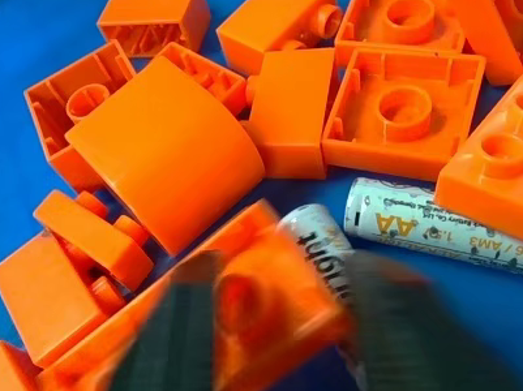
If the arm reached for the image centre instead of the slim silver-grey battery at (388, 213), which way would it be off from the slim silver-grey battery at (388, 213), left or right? Left
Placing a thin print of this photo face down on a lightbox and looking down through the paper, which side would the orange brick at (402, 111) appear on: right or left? Left
